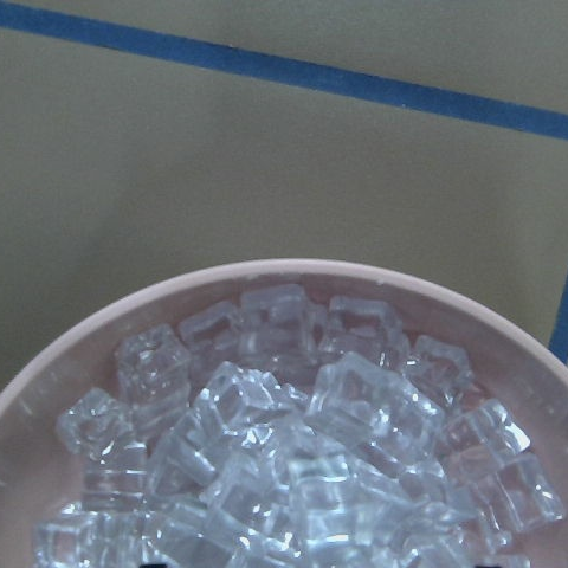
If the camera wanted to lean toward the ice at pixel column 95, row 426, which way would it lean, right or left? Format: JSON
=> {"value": "left"}
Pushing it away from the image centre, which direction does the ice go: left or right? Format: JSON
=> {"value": "left"}
